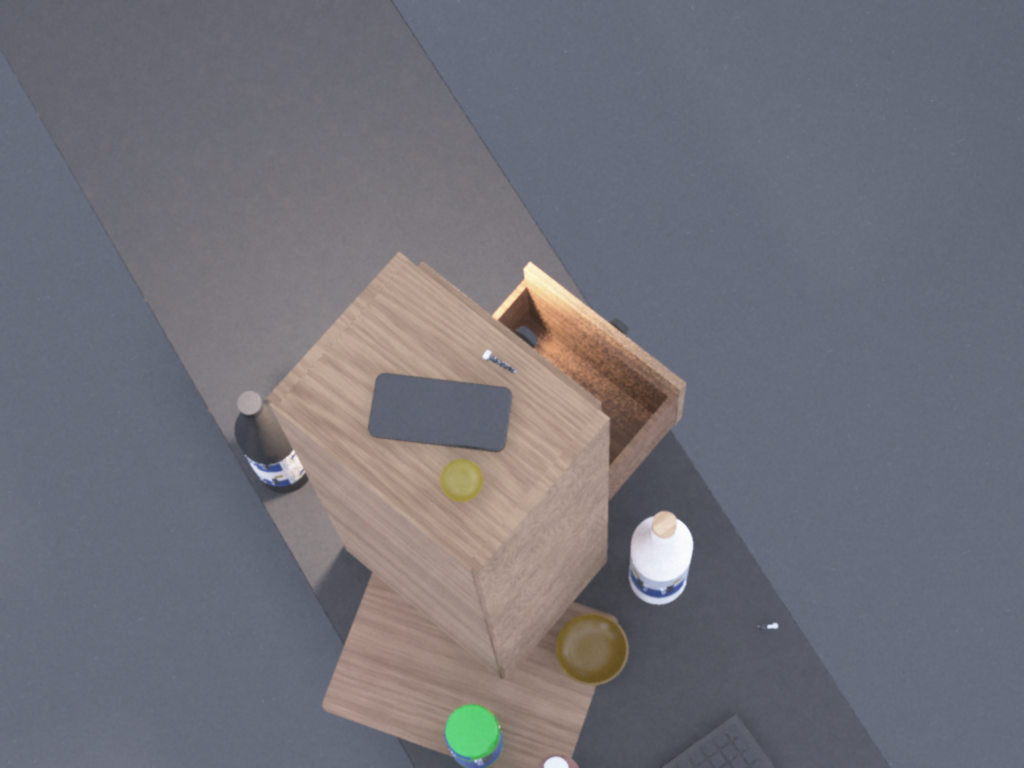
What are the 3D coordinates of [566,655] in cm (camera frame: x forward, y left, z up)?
(270.1, -7.1, -35.6)

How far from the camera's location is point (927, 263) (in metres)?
3.812

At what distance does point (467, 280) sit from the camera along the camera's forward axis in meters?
2.870

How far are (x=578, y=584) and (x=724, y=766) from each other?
298 mm

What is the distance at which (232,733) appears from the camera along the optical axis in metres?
3.606

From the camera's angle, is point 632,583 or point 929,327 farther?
point 929,327

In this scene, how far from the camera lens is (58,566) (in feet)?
12.163

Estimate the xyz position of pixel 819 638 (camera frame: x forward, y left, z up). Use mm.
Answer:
(3614, -539, -446)

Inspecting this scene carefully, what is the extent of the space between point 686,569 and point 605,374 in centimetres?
26.6

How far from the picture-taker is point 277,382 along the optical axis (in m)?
2.837

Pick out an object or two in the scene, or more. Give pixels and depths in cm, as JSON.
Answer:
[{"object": "bottle", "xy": [660, 558], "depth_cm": 252.1}]

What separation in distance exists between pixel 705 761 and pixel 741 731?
0.199 feet

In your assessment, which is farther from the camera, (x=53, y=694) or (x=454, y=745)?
(x=53, y=694)

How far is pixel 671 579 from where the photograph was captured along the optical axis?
2582mm

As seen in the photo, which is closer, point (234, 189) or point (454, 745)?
point (454, 745)

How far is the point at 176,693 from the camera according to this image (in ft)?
11.912

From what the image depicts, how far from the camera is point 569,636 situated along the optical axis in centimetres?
270.8

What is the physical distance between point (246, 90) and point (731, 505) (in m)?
1.237
